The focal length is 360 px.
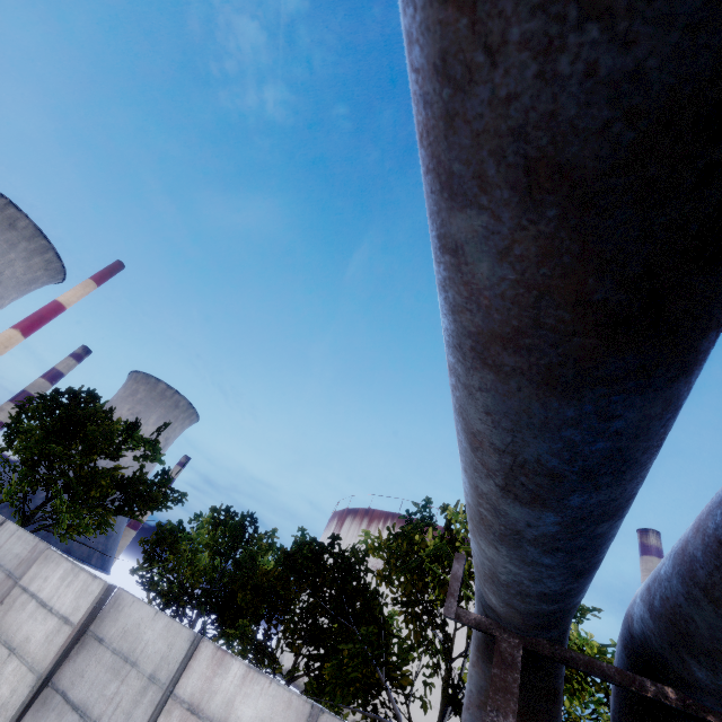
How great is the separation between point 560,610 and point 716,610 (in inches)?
23.4

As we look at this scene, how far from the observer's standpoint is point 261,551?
51.1 feet

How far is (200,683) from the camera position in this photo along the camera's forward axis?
6922mm

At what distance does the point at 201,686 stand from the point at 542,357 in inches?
370

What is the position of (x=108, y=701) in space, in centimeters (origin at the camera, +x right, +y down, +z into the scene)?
(-495, 667, 708)

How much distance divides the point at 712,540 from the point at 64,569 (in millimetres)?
12750

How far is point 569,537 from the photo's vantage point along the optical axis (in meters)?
1.12

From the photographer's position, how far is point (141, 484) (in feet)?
52.5

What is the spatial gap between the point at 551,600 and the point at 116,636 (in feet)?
33.4

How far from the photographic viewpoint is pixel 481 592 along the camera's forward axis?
2.16m

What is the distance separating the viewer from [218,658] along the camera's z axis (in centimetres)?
714

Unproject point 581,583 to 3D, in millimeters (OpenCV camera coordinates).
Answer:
(899, 908, 1472)

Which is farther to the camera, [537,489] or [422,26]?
[537,489]

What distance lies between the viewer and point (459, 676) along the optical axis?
7766 millimetres

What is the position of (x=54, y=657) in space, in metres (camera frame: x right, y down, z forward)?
(-6.58, 6.36, 7.75)

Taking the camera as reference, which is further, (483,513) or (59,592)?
(59,592)

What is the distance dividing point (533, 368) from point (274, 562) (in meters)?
18.4

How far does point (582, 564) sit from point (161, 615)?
386 inches

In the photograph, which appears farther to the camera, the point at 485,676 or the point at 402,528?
the point at 402,528

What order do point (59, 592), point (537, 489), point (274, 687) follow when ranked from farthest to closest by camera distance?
point (59, 592) → point (274, 687) → point (537, 489)

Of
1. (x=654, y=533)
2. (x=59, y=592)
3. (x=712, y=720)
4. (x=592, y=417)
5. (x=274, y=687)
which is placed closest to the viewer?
(x=592, y=417)

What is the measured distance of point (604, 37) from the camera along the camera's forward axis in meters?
0.36

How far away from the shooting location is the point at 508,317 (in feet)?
2.14
